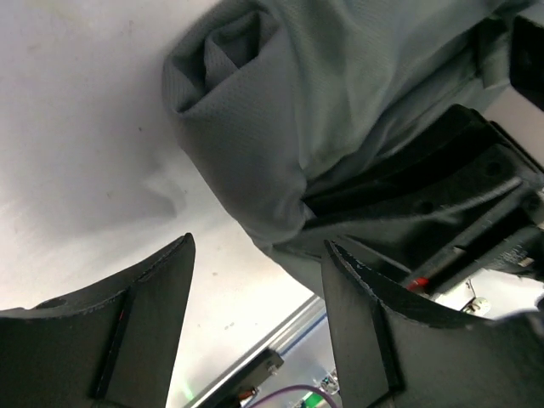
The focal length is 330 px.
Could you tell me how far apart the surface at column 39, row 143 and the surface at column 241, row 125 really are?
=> About 6.4cm
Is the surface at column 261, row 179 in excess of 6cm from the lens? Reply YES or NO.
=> YES
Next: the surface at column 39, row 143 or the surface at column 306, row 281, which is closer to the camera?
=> The surface at column 39, row 143
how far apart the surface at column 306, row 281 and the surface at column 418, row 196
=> About 8.4cm
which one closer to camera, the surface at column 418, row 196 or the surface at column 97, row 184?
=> The surface at column 97, row 184
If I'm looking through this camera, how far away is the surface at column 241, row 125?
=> About 10.6cm
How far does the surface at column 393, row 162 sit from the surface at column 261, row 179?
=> About 9.6cm
